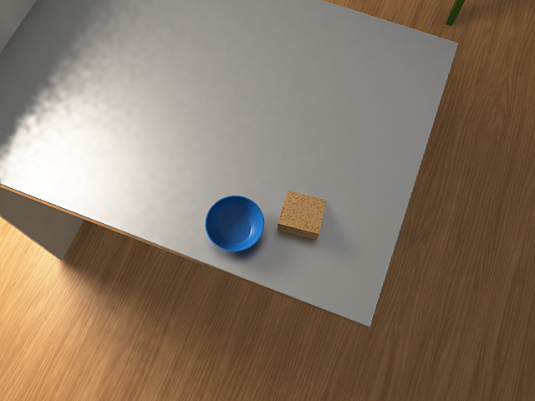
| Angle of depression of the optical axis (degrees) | 69 |
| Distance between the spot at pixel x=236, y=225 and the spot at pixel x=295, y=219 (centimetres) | 13.5 |
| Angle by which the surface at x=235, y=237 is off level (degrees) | 1 |
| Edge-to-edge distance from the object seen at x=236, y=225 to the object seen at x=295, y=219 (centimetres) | 2.9 |
